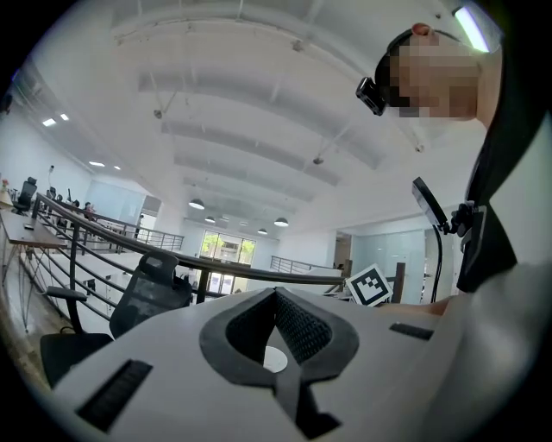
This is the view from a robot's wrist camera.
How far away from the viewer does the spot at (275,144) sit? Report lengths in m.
3.204 m.
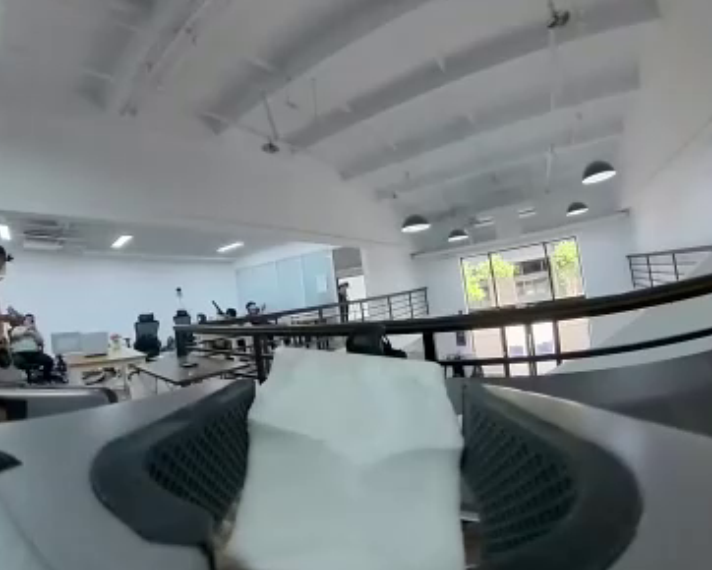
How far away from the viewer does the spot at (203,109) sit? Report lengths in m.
3.305 m.
